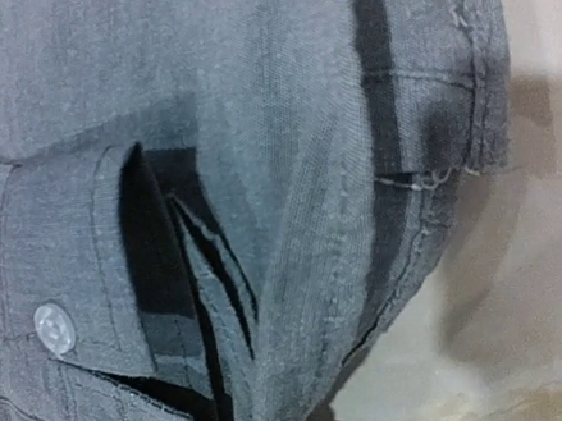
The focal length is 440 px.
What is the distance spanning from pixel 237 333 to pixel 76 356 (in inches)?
1.43

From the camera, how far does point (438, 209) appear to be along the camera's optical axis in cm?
7.1

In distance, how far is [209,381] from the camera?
9.0 cm

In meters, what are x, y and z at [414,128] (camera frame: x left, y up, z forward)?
(-0.022, 0.013, 0.068)

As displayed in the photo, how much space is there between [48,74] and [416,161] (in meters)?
0.09

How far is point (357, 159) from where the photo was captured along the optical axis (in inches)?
2.75

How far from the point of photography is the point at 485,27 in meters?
0.06

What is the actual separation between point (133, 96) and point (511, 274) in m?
0.09

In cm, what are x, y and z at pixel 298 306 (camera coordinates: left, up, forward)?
(-0.3, -1.8, 7.9)

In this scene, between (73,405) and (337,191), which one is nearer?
(337,191)

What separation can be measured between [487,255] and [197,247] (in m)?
0.06

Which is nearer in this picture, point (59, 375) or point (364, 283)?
point (364, 283)

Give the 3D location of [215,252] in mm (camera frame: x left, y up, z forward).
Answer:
(13, -8, 87)

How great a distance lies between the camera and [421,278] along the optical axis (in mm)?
76

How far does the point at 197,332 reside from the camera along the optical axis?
8.9 centimetres

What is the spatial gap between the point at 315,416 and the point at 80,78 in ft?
0.32

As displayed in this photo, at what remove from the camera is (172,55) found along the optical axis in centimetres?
8.6

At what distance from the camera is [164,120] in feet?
0.29

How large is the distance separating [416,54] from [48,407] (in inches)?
5.33

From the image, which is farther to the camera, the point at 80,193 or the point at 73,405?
the point at 73,405

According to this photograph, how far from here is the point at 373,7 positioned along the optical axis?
66 millimetres
